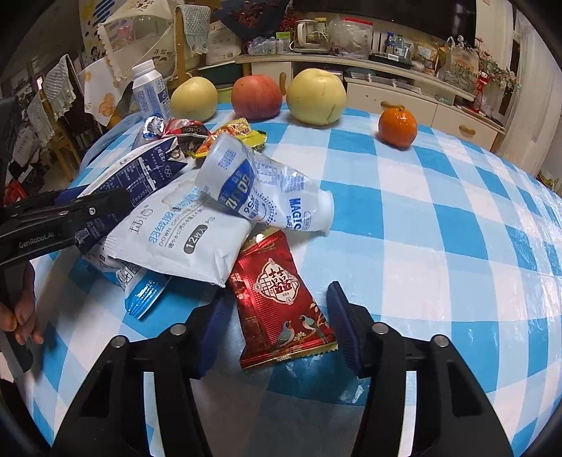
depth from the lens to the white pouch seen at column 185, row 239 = 10.6 cm
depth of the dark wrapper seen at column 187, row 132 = 21.4 cm
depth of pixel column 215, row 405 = 8.8 cm
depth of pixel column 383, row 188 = 18.3 cm
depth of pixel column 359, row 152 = 22.0 cm
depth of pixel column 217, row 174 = 10.9 cm
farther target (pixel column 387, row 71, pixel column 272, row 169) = pixel column 387, row 71
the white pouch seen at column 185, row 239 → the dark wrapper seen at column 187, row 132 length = 17.2 cm
